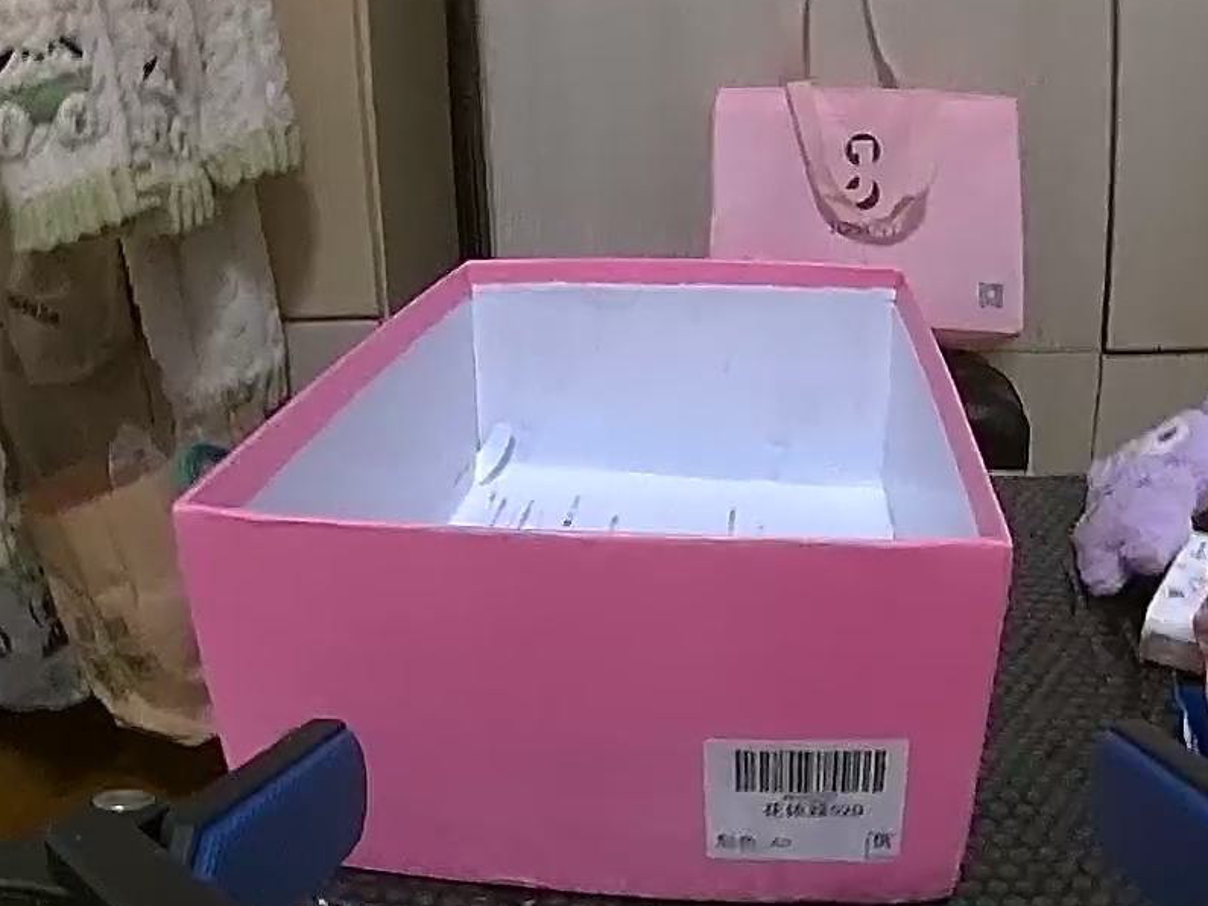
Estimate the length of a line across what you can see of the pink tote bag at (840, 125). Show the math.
Actual size ≈ 30.6 cm
Edge pixels: (737, 88), (1019, 189)
Apparent size = √((1019 − 737)² + (189 − 88)²) = 300 px
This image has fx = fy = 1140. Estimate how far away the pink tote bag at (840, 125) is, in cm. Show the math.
Distance from the camera = focal length × actual size / apparent size = 1140 × 30.6 / 300 = 116.3 cm
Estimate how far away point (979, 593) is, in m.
0.25
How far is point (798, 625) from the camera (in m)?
0.26
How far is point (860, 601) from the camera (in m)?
0.26
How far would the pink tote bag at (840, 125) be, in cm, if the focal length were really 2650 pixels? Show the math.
Distance from the camera = focal length × actual size / apparent size = 2650 × 30.6 / 300 = 270.3 cm
